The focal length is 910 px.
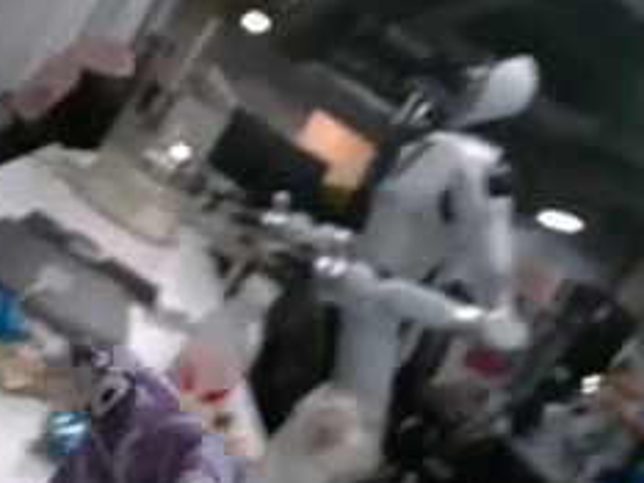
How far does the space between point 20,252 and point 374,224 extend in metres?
1.231

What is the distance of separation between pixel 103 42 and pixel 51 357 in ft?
13.616

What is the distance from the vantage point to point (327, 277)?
2.059 metres

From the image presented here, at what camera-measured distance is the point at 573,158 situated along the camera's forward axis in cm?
873.0

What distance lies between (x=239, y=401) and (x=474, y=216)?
0.993m

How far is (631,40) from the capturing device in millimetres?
7492

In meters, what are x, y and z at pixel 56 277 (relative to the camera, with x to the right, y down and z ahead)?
(-0.379, 0.050, 1.259)

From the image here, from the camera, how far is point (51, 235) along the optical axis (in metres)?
1.538

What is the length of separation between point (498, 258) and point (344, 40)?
6.275 m

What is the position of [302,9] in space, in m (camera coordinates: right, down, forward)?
(-0.217, -1.998, 8.210)

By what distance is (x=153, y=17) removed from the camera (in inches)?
321.56

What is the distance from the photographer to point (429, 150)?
91.09 inches

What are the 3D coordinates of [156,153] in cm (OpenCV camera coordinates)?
(-39.9, -21.0, 216.0)

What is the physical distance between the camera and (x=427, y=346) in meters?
3.965

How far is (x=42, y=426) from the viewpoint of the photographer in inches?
31.05

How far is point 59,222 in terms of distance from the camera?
1.743 metres
